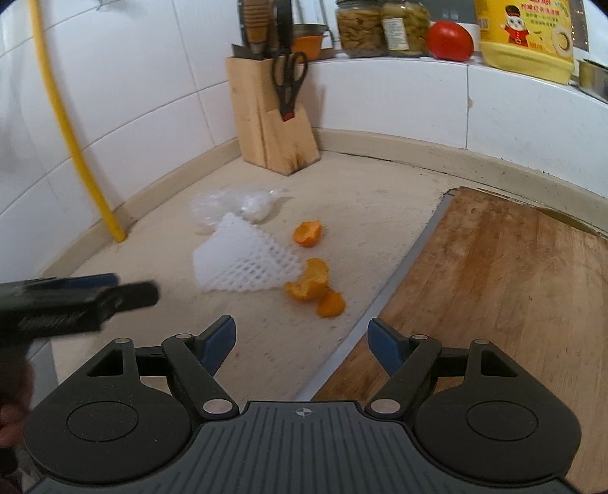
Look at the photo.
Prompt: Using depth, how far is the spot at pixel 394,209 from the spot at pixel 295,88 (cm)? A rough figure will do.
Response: 24

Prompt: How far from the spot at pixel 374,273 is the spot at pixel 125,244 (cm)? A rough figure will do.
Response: 38

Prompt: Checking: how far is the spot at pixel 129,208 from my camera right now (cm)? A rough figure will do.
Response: 43

